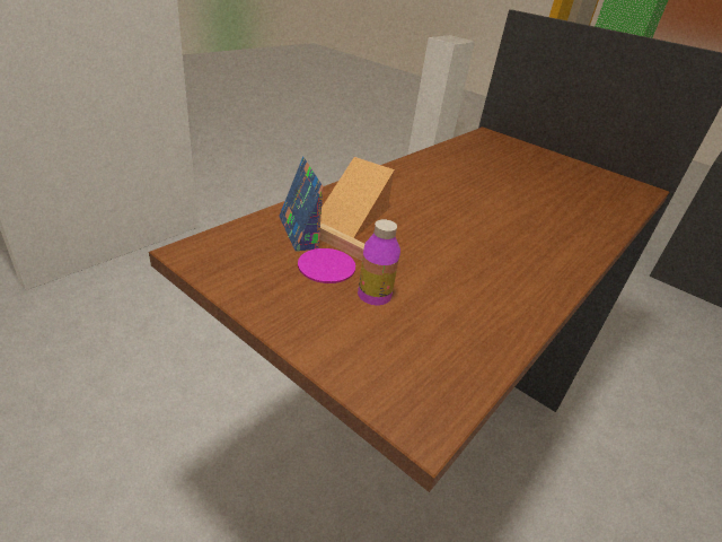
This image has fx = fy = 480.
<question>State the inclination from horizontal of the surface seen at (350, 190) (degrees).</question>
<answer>31</answer>
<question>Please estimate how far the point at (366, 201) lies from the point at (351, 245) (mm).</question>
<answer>120</answer>
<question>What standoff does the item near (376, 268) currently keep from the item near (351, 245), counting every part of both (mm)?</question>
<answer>51</answer>
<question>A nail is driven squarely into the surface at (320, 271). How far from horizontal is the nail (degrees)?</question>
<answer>90</answer>
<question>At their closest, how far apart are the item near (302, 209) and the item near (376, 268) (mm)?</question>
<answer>117</answer>
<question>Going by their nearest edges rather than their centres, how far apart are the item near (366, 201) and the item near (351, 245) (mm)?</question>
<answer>18</answer>
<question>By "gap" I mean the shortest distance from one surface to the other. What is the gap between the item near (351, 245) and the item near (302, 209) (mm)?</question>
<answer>6</answer>
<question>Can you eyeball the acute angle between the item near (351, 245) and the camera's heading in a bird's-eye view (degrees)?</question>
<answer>59</answer>
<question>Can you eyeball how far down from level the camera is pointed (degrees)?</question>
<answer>35</answer>
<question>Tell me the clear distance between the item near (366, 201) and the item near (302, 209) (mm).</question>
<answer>9</answer>
